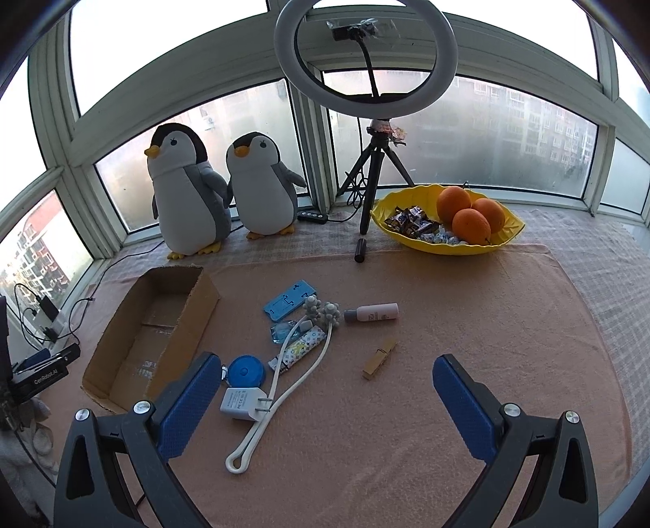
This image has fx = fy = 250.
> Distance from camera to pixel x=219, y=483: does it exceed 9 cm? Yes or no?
yes
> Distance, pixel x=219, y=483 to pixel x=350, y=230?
about 47.2 cm
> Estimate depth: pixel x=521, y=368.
about 23.8 cm
